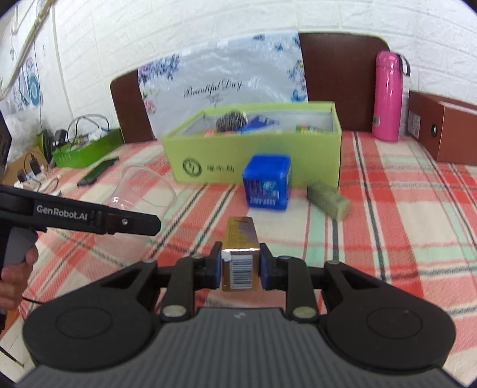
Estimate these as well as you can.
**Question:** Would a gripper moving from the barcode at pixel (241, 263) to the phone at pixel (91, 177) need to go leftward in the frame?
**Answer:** Yes.

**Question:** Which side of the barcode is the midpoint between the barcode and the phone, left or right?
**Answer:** Left.

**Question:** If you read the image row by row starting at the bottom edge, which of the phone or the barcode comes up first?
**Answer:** The barcode.

